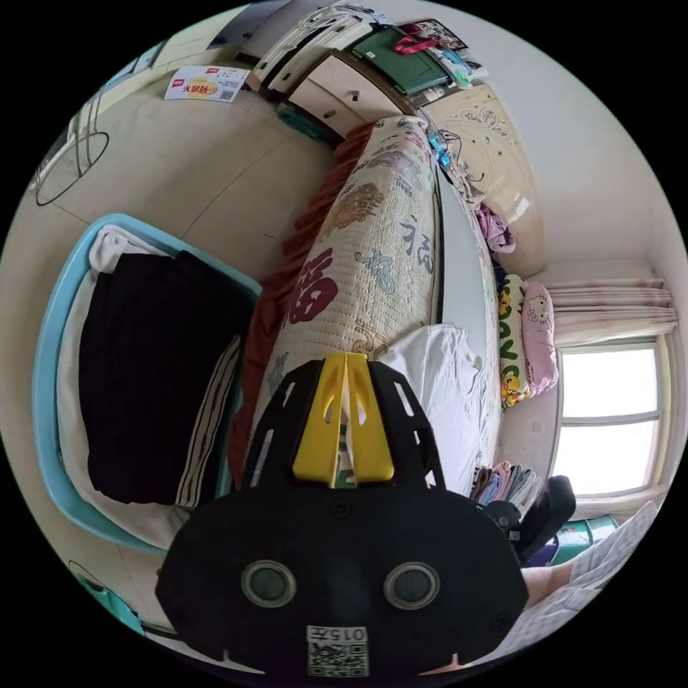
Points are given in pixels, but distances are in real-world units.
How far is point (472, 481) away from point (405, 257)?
70.3cm

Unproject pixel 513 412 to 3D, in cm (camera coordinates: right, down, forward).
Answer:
(144.9, 52.7, 134.6)

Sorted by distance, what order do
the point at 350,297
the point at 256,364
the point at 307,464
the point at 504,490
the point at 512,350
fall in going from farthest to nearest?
the point at 512,350, the point at 504,490, the point at 256,364, the point at 350,297, the point at 307,464

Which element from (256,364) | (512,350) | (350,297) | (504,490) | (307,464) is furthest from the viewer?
(512,350)

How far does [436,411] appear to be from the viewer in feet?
0.98

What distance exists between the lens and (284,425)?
0.07 metres

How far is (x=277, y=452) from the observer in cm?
6.5

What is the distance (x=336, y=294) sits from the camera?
0.729ft

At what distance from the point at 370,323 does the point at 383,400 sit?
0.15 metres

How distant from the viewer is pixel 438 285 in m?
0.34

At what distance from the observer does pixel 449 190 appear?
1.912ft

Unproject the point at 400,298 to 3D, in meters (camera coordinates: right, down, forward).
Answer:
(0.075, -0.074, 0.268)

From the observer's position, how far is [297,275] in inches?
14.50

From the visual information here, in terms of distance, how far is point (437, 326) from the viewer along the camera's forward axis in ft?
0.98

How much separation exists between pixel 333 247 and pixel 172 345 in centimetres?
25.8

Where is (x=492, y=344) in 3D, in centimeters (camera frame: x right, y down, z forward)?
(68.8, -3.5, 80.4)

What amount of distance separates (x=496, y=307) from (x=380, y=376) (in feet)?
4.51

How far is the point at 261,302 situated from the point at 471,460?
653 millimetres

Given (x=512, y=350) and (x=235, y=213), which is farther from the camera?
(x=512, y=350)

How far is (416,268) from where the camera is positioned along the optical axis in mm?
308

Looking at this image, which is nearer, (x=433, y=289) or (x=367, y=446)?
(x=367, y=446)

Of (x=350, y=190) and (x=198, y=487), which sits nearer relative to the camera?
(x=198, y=487)
